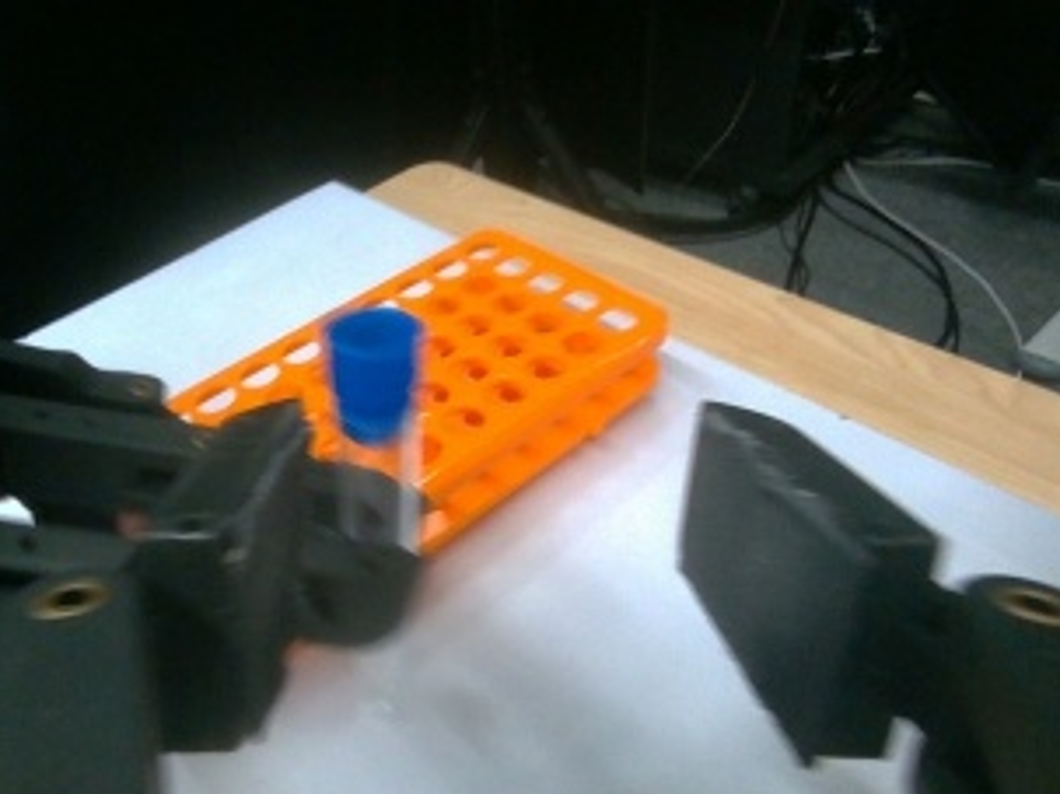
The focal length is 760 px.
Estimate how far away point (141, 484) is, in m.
0.157
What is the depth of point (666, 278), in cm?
47.0
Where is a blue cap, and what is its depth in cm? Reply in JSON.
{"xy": [376, 337], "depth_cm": 12.5}
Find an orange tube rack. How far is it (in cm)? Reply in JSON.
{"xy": [543, 341], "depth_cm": 33.3}
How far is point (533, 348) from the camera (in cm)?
33.1
